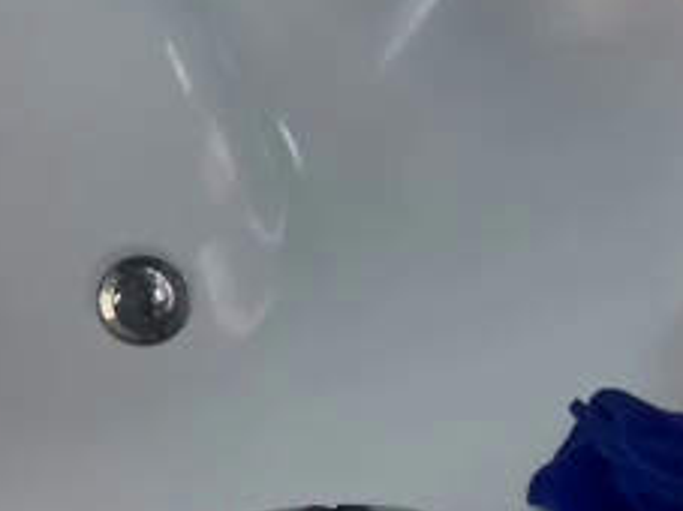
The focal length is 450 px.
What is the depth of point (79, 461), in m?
0.296
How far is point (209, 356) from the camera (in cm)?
34.3
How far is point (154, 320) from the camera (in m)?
0.334
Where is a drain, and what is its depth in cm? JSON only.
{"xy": [139, 296], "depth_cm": 33.2}
